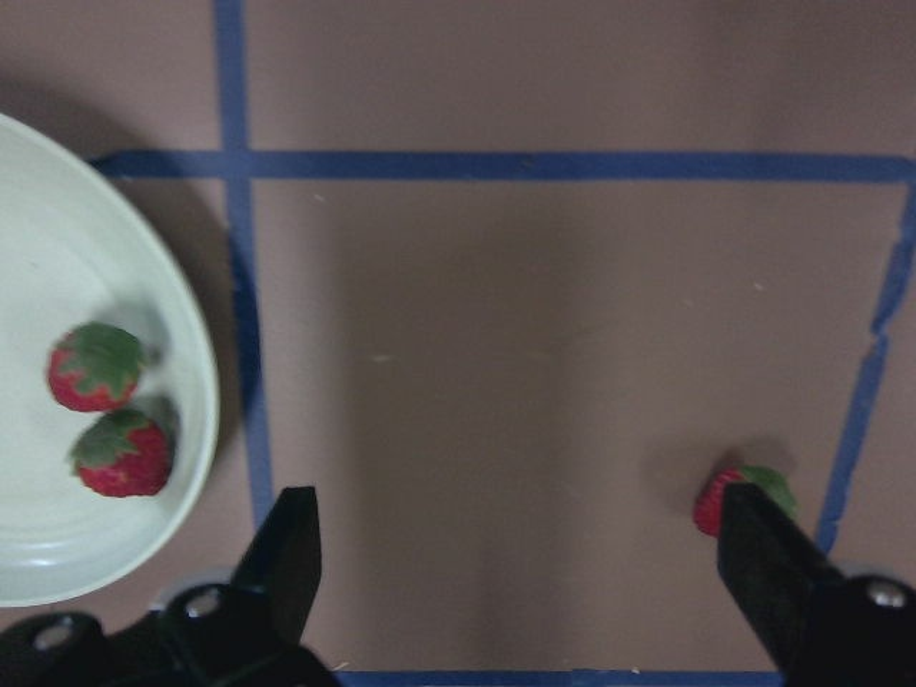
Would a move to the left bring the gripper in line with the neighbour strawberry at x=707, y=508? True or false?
false
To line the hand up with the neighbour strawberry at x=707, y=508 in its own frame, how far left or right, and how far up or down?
In the end effector's frame, pointing the fingers straight at the neighbour strawberry at x=707, y=508 calls for a shift of 0.080m to the right and 0.048m down.
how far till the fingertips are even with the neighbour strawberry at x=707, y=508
Only counting the approach direction, the neighbour strawberry at x=707, y=508 is forward of the fingertip plane by 0.098m.
